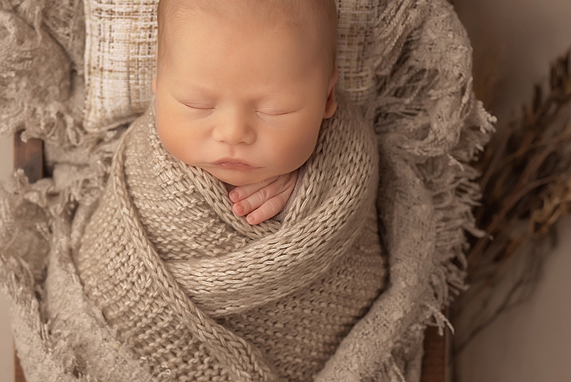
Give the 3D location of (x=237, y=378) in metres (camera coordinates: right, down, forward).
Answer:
(-0.04, 0.16, 0.61)

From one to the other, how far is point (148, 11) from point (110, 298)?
0.80 feet

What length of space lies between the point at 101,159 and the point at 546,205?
443mm

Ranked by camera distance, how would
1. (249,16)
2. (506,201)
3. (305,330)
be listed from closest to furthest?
(249,16) < (305,330) < (506,201)

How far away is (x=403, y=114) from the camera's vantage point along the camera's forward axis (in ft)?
2.24

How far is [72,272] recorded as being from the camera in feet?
2.03

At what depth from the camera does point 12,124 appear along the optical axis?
0.66m

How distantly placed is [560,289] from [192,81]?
19.4 inches

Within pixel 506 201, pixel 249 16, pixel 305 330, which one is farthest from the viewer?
pixel 506 201

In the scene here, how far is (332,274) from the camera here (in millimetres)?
630

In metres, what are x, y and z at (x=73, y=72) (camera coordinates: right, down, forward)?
(-0.20, -0.11, 0.68)

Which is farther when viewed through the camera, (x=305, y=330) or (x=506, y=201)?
(x=506, y=201)

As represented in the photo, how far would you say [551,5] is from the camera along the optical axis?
814 mm

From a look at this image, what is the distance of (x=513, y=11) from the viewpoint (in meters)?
0.81

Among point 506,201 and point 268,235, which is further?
point 506,201

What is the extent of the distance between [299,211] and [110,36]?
23 cm

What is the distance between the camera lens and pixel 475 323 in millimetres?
807

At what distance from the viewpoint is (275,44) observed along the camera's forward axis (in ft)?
1.75

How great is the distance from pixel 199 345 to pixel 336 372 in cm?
12

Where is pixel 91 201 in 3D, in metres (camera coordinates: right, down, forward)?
(-0.17, 0.01, 0.65)

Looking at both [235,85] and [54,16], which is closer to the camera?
[235,85]

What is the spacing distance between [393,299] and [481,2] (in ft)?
1.16

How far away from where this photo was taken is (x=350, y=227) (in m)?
0.60
